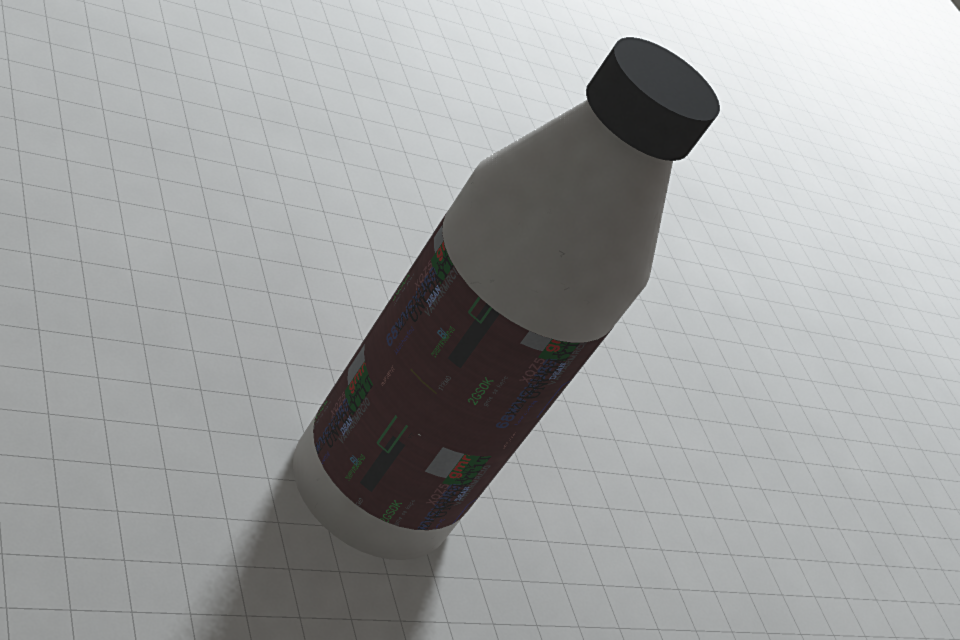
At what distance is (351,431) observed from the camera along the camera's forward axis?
1.315 ft

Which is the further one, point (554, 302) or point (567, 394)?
point (567, 394)

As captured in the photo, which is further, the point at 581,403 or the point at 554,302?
the point at 581,403

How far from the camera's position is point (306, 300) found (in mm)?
483

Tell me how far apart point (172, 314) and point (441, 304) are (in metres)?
0.115

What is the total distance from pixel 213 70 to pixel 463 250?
0.740 ft

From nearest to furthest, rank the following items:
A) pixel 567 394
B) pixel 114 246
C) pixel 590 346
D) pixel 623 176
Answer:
pixel 623 176, pixel 590 346, pixel 114 246, pixel 567 394

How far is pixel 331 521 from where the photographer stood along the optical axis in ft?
1.361

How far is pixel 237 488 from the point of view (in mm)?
411

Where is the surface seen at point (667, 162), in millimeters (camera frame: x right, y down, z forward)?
(45, -38, 350)

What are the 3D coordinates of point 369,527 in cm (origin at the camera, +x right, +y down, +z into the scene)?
(-3.1, 5.9, 41.1)

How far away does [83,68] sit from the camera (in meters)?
0.512

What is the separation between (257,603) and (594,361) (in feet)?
0.641

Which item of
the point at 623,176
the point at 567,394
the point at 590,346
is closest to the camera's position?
the point at 623,176

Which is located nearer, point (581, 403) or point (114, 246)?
point (114, 246)

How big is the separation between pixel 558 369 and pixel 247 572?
0.102 metres

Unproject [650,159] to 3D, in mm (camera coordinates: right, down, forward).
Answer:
(41, -38, 346)

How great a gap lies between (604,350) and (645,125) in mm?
220

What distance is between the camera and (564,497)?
1.570ft

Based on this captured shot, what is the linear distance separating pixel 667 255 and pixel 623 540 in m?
0.180

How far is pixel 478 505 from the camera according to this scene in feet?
1.494

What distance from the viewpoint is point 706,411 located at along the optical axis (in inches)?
21.85

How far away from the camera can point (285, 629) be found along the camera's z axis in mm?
385
